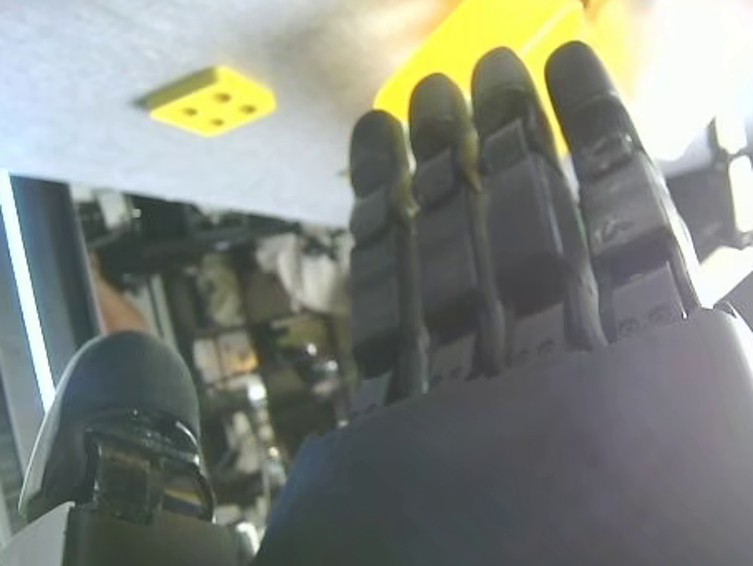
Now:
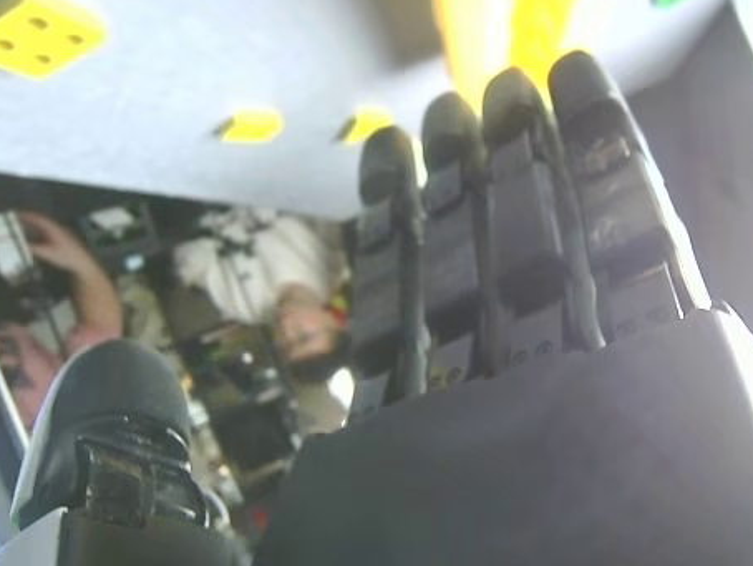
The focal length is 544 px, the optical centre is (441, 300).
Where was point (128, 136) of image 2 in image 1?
[266, 175]
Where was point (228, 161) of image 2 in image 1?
[344, 196]
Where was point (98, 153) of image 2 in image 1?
[237, 186]
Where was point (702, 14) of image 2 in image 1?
out of view
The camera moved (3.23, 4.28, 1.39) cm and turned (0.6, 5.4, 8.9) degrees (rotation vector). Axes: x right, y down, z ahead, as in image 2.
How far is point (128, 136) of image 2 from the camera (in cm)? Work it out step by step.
Match in image 1: (266, 175)
Lens distortion: small
Without the rotation = (266, 175) rotated by (-0.6, -5.4, -8.9) degrees = (190, 210)
Parallax in y = 210 − 136 = 74 px
Pixels from centre = 210 − 300 = -90 px
Depth = (focal length × move down − pixels from centre × move ahead) / parallax = (544 × 4.28 − (-90) × 1.39) / 74 = (2328.32 − (-125.1)) / 74 = 2453.42 / 74 = 33.2 cm
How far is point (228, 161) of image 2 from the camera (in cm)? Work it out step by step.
Match in image 1: (344, 196)
Lens distortion: small
Without the rotation = (344, 196) rotated by (-0.6, -5.4, -8.9) degrees = (275, 220)
Parallax in y = 220 − 161 = 59 px
Pixels from centre = 220 − 300 = -80 px
Depth = (focal length × move down − pixels from centre × move ahead) / parallax = (544 × 4.28 − (-80) × 1.39) / 59 = (2328.32 − (-111.2)) / 59 = 2439.52 / 59 = 41.3 cm
